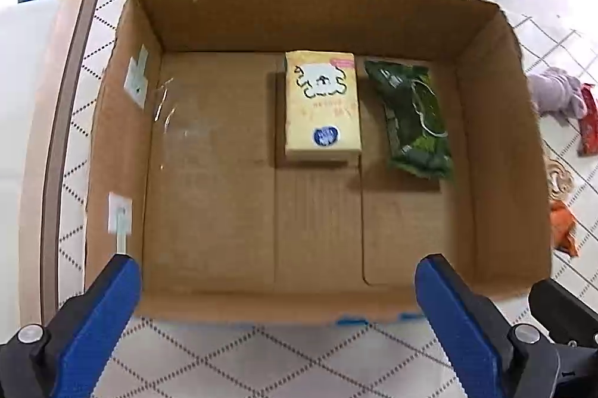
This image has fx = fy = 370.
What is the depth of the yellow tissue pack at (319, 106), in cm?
32.0
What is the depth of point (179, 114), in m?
0.342
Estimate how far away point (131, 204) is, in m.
0.288
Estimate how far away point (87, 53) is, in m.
0.366
